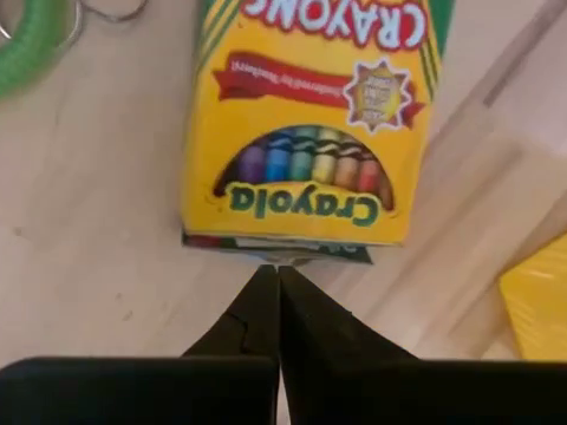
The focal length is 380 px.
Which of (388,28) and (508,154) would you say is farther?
(508,154)

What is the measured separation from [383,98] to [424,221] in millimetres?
67

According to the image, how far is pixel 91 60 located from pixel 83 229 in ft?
0.176

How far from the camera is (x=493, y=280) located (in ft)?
0.594

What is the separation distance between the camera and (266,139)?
107mm

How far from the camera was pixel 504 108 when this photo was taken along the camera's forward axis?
0.532 ft

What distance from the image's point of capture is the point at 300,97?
4.22 inches

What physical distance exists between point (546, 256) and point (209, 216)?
0.149 m

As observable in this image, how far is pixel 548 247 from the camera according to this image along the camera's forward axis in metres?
0.179

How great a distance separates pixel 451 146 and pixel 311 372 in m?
0.122

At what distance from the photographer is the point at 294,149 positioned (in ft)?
0.362

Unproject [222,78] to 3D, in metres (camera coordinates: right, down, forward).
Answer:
(-0.016, -0.035, 0.100)

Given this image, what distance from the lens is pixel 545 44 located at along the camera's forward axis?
16.1 centimetres

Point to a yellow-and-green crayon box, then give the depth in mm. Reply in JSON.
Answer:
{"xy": [301, 118], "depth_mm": 109}

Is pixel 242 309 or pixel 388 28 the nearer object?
pixel 242 309

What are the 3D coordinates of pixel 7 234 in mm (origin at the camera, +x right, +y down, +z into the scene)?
(-89, 7, 114)

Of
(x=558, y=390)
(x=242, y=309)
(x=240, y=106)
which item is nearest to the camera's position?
(x=558, y=390)

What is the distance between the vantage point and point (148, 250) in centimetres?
13.0
